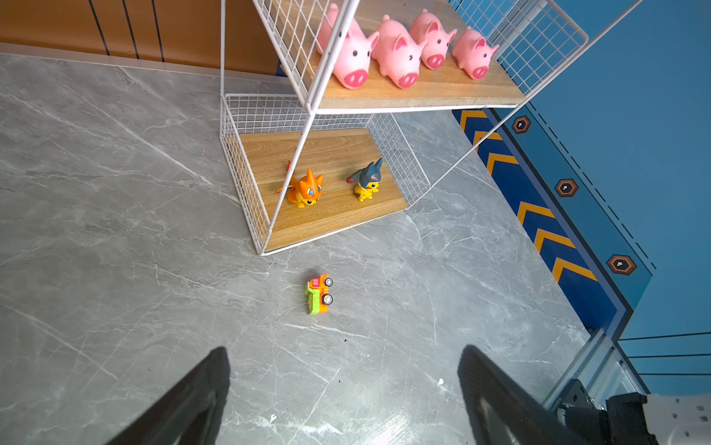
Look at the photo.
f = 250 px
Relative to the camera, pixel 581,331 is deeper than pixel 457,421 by 0.216 meters.
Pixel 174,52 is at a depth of 0.436 meters.
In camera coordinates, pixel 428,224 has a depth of 0.517 meters.
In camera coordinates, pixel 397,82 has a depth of 0.189 meters.
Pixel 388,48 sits 0.183 meters from the camera.
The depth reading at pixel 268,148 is 0.416 meters.
